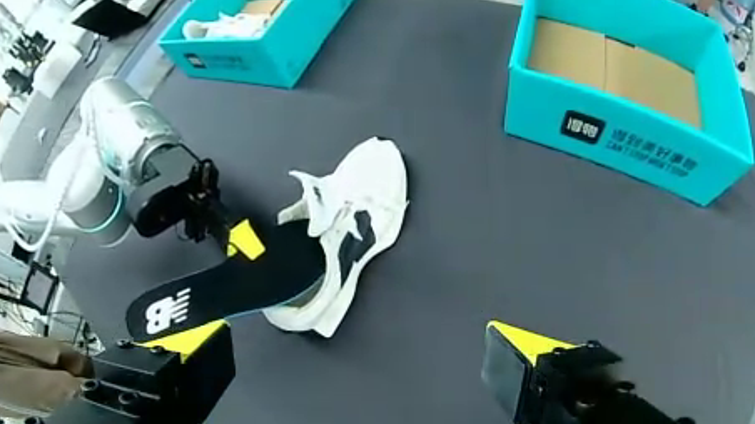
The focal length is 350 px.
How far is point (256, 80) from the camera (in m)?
0.671
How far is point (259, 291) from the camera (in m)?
0.340
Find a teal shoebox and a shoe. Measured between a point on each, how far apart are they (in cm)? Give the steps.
Teal shoebox: at (622, 74), depth ~ 45.9 cm
Shoe: at (354, 207), depth ~ 42.6 cm
Difference across the image ~ 51.8 cm
Depth difference = 45.9 - 42.6 = 3.3 cm
Total distance = sqrt(difference across the image**2 + depth difference**2) = sqrt(51.8**2 + 3.3**2) = 51.9 cm
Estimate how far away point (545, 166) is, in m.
0.451
